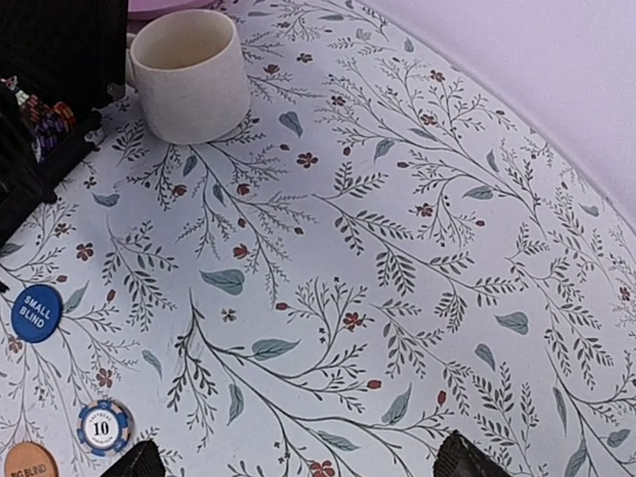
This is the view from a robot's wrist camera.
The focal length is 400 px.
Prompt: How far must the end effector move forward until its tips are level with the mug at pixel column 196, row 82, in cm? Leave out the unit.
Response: 24.6

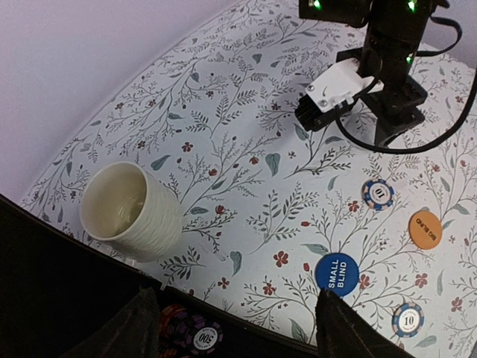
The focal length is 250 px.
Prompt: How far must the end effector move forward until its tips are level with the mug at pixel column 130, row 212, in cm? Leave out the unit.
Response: 18.4

